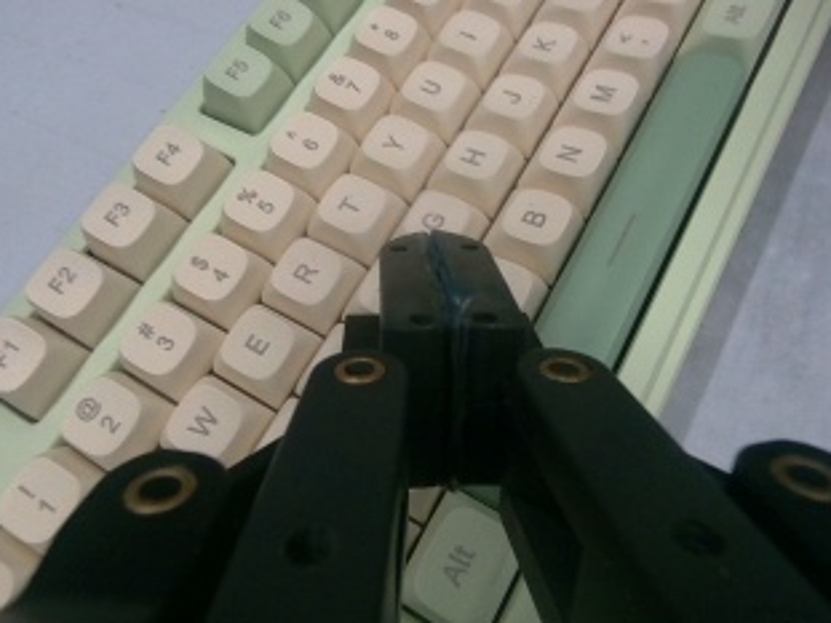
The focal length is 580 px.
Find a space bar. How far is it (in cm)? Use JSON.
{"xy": [605, 284], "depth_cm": 11.7}
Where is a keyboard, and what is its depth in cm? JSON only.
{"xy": [557, 127], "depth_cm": 13.7}
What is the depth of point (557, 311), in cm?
11.6
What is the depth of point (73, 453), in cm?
11.8
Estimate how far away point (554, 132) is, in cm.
13.4
